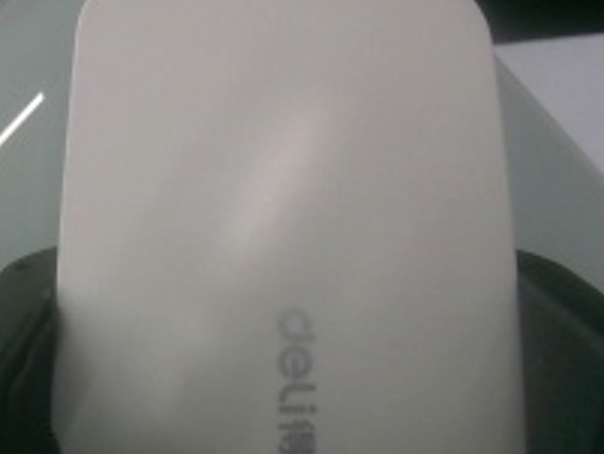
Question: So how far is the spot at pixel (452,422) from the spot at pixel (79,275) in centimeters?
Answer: 5.0 cm

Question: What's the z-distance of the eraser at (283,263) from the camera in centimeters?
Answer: 8.2 cm

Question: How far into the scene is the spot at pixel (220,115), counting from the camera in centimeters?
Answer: 8.5 cm

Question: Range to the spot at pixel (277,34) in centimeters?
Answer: 8.9 cm

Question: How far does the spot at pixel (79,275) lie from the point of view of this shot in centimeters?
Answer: 7.9 cm

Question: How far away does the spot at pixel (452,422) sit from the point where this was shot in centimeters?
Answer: 8.3 cm

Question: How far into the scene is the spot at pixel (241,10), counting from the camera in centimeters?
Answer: 9.0 cm

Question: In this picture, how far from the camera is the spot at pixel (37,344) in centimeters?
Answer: 7.2 cm

